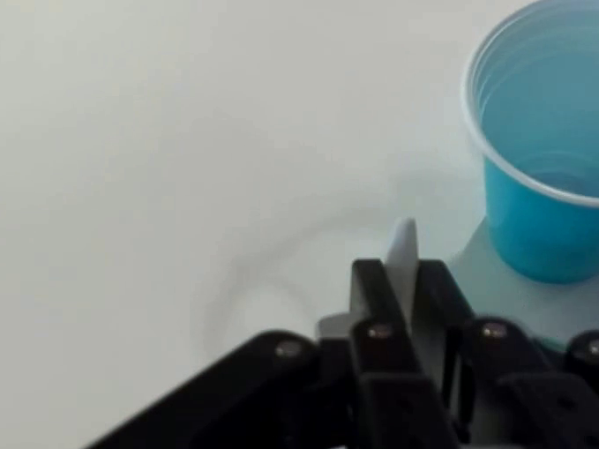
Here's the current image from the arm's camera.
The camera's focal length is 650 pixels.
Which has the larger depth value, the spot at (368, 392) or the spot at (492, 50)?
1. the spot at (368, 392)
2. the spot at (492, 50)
2
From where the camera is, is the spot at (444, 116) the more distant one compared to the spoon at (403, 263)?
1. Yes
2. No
1
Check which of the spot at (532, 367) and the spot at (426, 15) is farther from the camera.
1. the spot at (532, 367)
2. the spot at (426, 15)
2
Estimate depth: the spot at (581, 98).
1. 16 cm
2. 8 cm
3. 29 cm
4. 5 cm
3
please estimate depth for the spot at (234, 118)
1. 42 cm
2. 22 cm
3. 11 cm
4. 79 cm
1
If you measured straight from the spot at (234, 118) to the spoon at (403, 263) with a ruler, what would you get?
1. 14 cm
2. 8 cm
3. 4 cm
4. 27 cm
4
